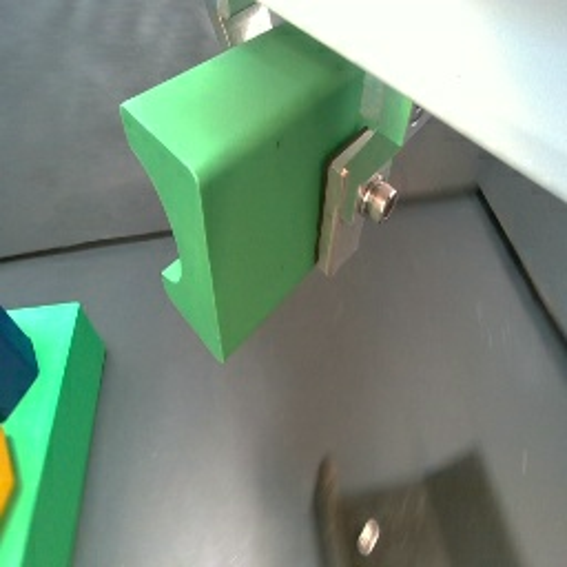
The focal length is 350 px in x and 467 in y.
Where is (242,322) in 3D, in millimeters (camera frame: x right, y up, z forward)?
(-12, -10, 124)

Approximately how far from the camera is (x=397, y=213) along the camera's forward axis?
365 mm

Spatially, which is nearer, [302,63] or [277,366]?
[302,63]

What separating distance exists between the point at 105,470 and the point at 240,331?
0.19 meters

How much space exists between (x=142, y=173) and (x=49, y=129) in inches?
3.55

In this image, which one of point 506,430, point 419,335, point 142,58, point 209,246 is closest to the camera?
point 209,246

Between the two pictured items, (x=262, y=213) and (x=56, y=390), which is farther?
(x=56, y=390)

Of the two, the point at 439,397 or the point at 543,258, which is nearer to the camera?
the point at 439,397

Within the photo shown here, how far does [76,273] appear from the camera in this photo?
33.6 cm

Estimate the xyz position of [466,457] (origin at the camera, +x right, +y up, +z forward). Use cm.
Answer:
(11.9, -8.1, 21.6)

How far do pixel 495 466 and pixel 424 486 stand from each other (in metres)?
0.06

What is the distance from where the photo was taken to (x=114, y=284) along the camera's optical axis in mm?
329

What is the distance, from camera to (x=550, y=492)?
23.4 cm

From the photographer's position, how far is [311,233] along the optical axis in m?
0.13

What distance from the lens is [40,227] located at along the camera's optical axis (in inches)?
13.40

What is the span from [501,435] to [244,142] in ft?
0.86

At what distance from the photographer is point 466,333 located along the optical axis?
0.29 meters

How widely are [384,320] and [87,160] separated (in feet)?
0.99

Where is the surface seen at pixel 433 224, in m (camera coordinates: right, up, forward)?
(0.161, 0.047, 0.356)

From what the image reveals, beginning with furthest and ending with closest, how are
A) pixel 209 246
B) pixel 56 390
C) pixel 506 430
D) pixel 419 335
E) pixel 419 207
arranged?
pixel 419 207 → pixel 419 335 → pixel 506 430 → pixel 56 390 → pixel 209 246

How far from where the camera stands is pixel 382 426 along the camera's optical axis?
25.9cm

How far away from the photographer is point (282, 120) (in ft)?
0.31

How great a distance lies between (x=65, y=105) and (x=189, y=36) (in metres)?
0.13
